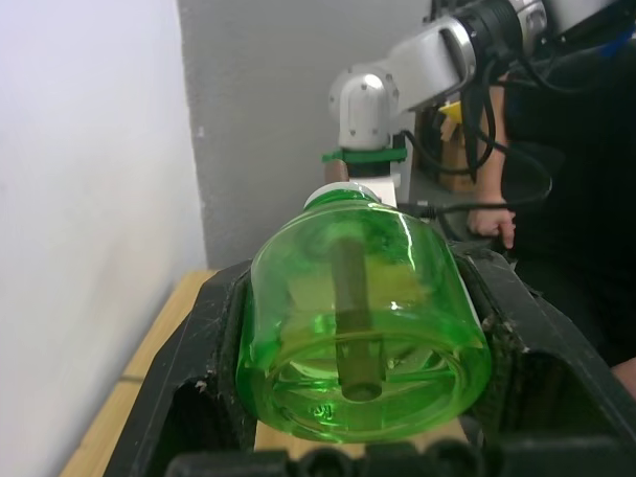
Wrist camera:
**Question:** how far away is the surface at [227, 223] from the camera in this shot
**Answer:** 76.4 cm

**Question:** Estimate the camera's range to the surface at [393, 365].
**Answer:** 7.1 cm

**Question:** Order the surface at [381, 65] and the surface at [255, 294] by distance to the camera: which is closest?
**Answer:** the surface at [255, 294]

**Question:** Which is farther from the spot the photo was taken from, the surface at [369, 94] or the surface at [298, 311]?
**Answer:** the surface at [369, 94]

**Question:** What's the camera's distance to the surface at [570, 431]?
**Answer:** 6.1 cm

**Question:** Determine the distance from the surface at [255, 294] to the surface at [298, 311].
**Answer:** 1.2 cm

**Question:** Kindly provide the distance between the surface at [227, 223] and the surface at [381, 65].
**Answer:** 50.6 cm

